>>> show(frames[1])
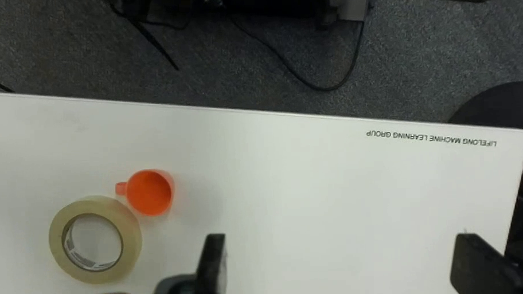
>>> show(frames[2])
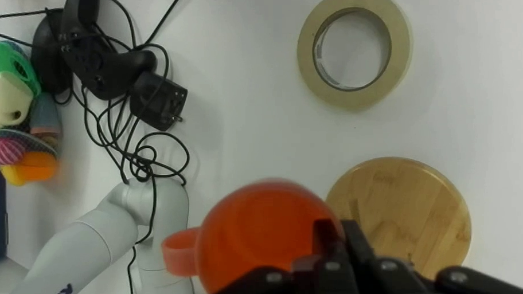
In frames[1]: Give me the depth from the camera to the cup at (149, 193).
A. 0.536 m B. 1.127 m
A.
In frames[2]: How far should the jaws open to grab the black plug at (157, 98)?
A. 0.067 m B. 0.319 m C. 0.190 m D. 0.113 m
A.
